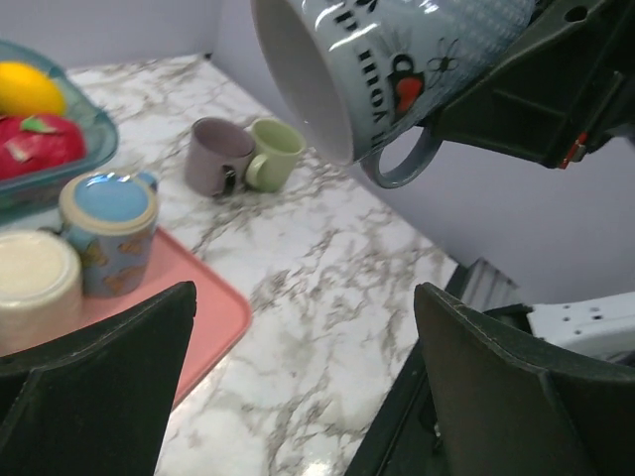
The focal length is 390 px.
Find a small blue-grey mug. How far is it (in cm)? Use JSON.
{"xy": [109, 208], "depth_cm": 35.7}
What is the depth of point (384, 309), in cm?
58.7
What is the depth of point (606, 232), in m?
0.646
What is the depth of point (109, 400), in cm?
8.9
